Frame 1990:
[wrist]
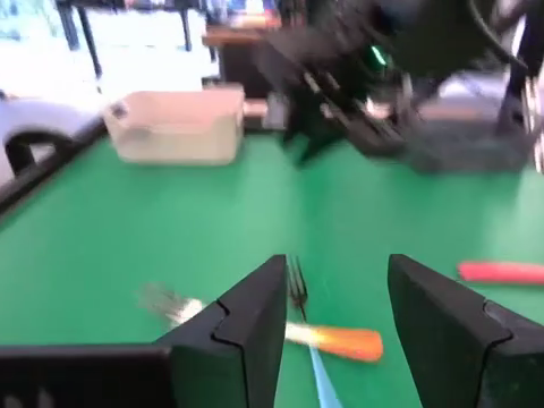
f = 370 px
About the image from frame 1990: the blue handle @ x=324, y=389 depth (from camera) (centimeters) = 25
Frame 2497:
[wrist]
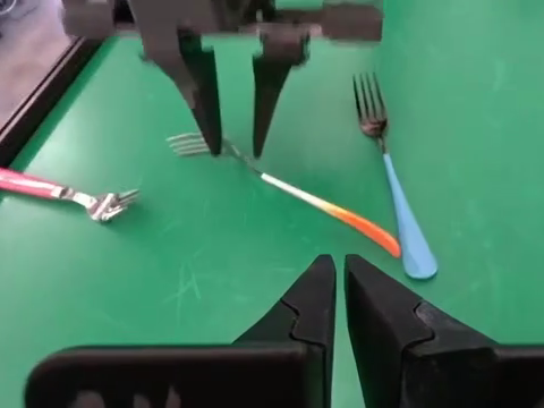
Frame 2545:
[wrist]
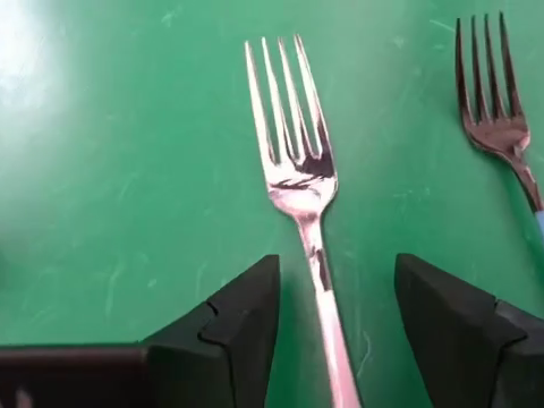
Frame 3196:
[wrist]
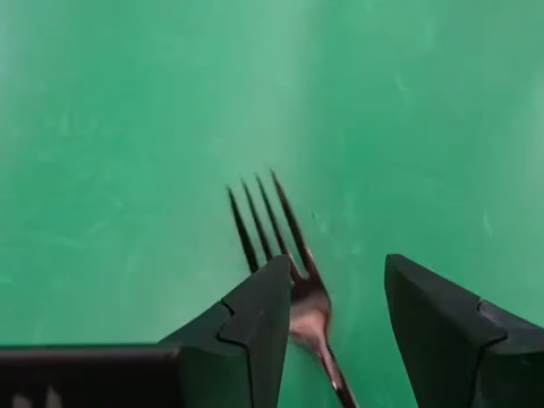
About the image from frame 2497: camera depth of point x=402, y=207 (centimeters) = 23
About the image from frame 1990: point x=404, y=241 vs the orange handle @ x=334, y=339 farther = point x=404, y=241
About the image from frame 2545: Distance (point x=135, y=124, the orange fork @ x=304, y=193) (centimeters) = 8
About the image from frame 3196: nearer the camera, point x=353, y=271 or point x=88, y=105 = point x=353, y=271
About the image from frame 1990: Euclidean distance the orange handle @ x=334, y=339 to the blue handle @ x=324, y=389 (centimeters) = 4
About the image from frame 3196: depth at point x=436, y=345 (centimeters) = 7
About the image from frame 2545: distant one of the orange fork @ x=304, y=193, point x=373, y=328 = orange fork @ x=304, y=193
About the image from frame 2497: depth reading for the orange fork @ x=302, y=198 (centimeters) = 25
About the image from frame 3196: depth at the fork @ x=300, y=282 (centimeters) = 15
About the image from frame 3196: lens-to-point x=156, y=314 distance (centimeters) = 15
